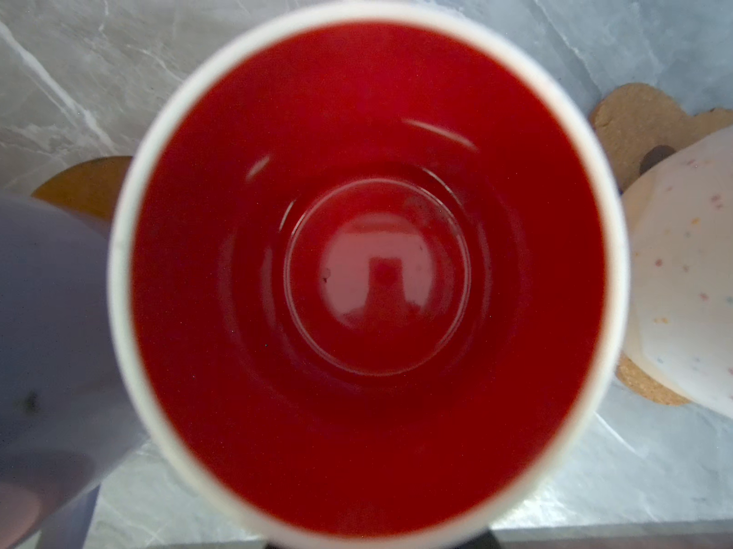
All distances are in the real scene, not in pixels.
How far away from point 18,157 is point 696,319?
26.0 centimetres

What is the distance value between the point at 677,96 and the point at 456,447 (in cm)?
17.6

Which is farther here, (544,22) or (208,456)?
(544,22)

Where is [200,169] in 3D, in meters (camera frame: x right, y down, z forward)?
(-0.032, -0.019, 0.062)

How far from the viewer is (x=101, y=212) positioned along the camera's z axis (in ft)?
0.43

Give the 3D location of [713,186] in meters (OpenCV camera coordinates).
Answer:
(0.087, -0.021, 0.072)

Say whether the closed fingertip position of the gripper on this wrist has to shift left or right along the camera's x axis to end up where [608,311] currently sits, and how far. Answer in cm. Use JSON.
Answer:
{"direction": "right", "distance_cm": 3.5}

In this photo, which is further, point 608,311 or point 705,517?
point 705,517

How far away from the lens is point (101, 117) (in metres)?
0.15

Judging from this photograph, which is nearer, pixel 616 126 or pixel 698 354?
pixel 698 354

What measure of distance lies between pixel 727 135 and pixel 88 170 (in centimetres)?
22.0

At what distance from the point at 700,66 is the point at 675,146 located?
0.04 meters

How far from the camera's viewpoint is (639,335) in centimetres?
9.6

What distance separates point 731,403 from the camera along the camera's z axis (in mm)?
76

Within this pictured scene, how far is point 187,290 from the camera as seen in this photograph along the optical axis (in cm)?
6.7

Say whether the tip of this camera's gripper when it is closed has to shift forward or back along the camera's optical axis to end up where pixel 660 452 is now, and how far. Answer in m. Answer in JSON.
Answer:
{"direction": "forward", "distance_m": 0.035}

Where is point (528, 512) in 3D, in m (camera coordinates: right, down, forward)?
(0.071, 0.098, 0.133)

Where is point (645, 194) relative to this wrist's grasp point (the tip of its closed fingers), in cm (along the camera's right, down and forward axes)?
(8.9, -7.4, 0.2)

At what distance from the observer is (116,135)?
0.476 ft

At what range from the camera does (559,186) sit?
2.19 inches

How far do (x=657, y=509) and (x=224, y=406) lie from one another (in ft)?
0.60

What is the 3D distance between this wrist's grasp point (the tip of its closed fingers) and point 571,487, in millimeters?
101

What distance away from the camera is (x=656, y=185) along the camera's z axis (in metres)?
0.09

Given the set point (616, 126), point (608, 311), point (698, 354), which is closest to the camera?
point (608, 311)

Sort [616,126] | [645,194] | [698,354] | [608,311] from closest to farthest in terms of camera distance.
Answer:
[608,311], [698,354], [645,194], [616,126]

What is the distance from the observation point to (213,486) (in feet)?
0.17
